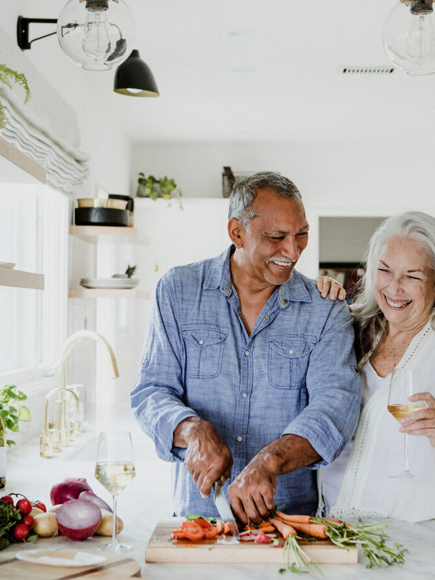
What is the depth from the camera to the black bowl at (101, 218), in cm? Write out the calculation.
Edges: (74, 215), (128, 217)
Physical size parallel to the image plane ≈ 28.5 cm
Size in the image = √((128 − 74)² + (217 − 215)²) = 54 px
Focal length ≈ 690 px
Distance = focal length × physical size ÷ size in the image = 690 × 28.5 ÷ 54 = 364.2 cm
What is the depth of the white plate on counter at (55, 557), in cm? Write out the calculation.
Edges: (16, 557), (107, 557)
Physical size parallel to the image plane ≈ 16.1 cm
Size in the image = 107 − 16 = 91 px
Distance = focal length × physical size ÷ size in the image = 690 × 16.1 ÷ 91 = 122.1 cm
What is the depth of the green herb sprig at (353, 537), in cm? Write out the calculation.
Edges: (310, 519), (404, 560)
Physical size parallel to the image plane ≈ 19.3 cm
Size in the image = √((404 − 310)² + (560 − 519)²) = 103 px
Distance = focal length × physical size ÷ size in the image = 690 × 19.3 ÷ 103 = 129.3 cm
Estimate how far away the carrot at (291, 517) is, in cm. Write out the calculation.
Edges: (276, 515), (310, 520)
Physical size parallel to the image plane ≈ 6.9 cm
Size in the image = √((310 − 276)² + (520 − 515)²) = 34 px
Distance = focal length × physical size ÷ size in the image = 690 × 6.9 ÷ 34 = 140.0 cm
